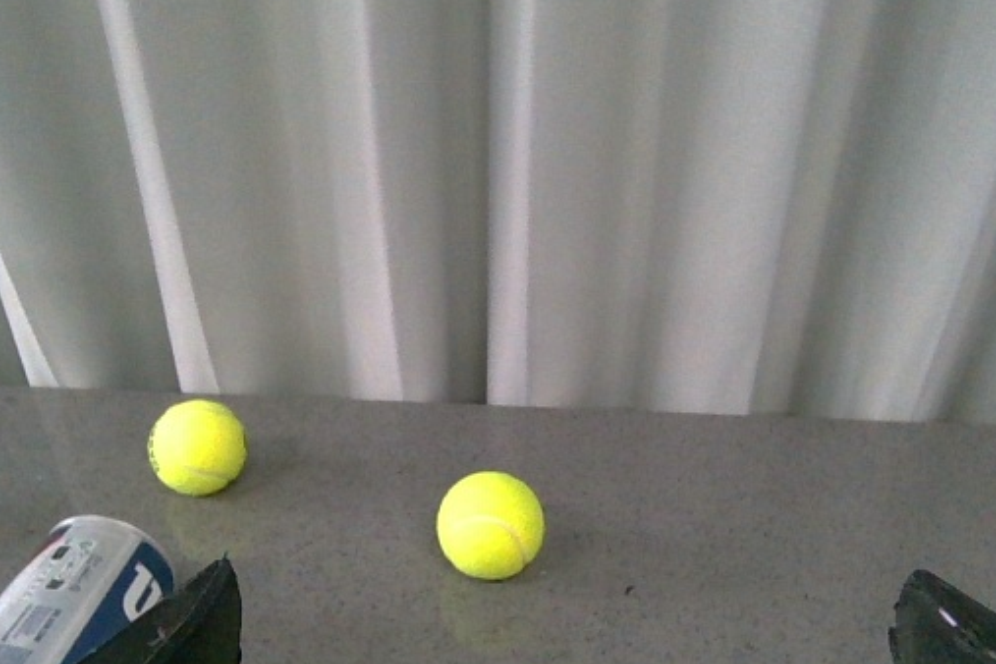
The can at (99, 574) lies ahead of the gripper tips, along the gripper axis, by 9 in.
The side of the gripper that the can at (99, 574) is on is the left.
